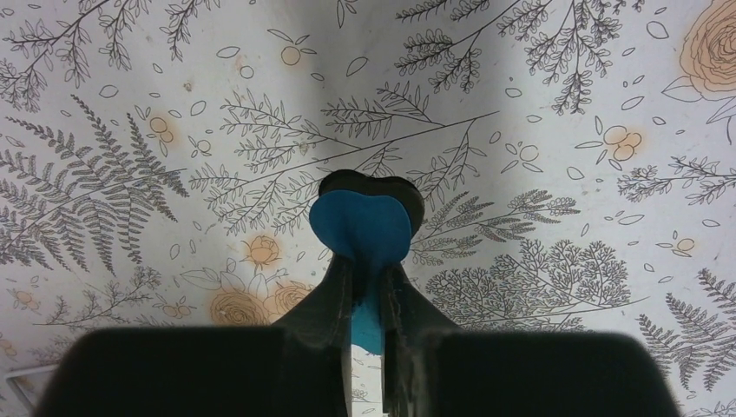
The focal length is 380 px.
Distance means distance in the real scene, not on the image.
d(pixel <531, 67>, pixel <601, 36>)	2.8cm
d(pixel <232, 360>, pixel <663, 267>)	22.6cm
d(pixel <168, 294>, pixel <493, 224>)	20.1cm
pixel <663, 267> camera distance	19.0cm
further back: pixel <232, 360> or pixel <493, 224>	pixel <493, 224>
closer to viewer pixel <491, 102> vs pixel <168, 294>	pixel <491, 102>
pixel <531, 67> z distance from camera	15.6cm
